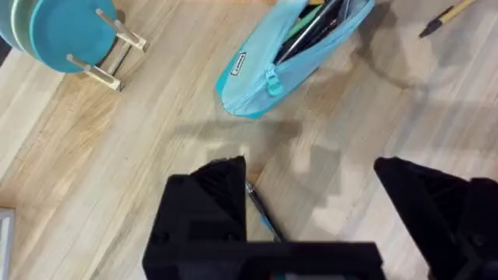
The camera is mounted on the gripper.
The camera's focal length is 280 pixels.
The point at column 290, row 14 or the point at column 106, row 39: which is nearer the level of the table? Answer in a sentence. It's the point at column 106, row 39.
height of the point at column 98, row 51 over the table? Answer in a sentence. It's 0.022 metres up.
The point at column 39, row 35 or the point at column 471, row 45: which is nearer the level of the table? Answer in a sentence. It's the point at column 471, row 45.
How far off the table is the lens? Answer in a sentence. It's 0.408 metres up.
